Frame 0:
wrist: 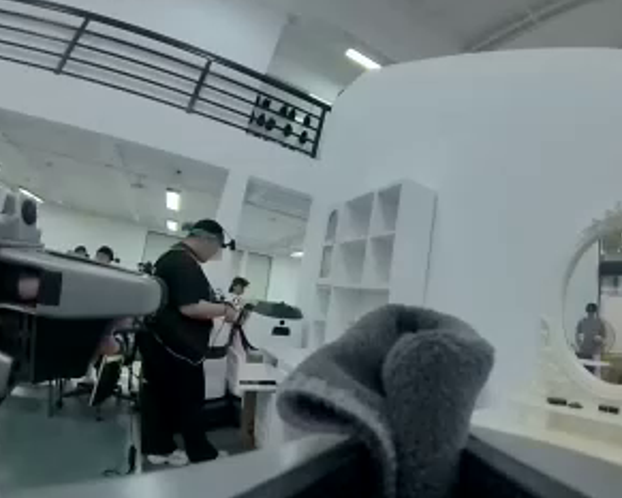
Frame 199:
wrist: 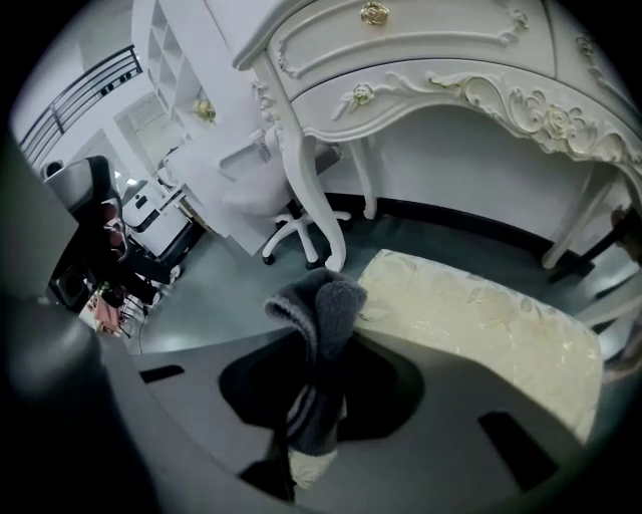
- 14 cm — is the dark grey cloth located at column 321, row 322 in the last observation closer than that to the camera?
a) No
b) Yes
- b
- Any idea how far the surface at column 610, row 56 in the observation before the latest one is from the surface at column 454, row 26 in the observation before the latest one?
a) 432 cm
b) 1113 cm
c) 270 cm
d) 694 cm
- a
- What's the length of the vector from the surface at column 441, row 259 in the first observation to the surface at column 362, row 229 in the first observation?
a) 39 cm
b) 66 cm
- b
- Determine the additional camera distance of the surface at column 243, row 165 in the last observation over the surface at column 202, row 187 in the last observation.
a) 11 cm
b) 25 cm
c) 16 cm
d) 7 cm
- a
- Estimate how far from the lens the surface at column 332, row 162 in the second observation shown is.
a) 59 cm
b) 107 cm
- a
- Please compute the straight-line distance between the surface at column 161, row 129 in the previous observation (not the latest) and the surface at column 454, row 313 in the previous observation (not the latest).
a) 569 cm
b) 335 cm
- b
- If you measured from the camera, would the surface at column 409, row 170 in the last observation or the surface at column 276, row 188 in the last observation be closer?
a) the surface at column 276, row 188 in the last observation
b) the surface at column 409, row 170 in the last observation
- a
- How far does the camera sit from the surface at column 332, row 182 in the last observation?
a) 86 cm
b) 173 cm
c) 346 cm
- a
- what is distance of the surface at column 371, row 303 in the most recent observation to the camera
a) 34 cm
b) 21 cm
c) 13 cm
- c
